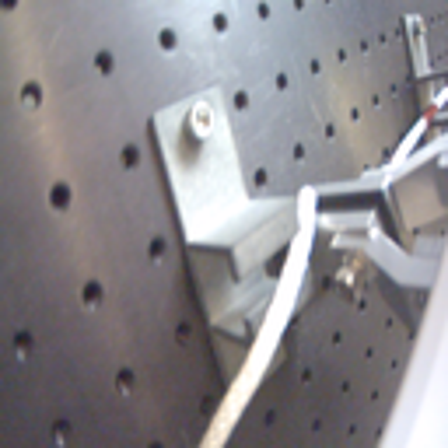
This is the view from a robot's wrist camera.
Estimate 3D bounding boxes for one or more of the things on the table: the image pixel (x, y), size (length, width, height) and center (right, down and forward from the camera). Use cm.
1. silver metal bracket: [232, 236], [7.4, 2.9, 2.7], [0.5, 0.3, 12.0] cm

